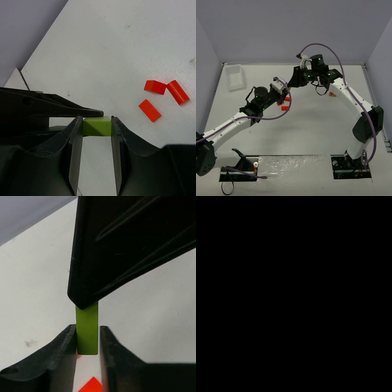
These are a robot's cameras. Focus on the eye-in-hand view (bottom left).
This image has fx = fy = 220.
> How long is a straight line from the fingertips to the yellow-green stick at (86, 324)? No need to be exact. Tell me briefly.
From the end effector fingertips to the yellow-green stick at (86, 324) it is 2 cm.
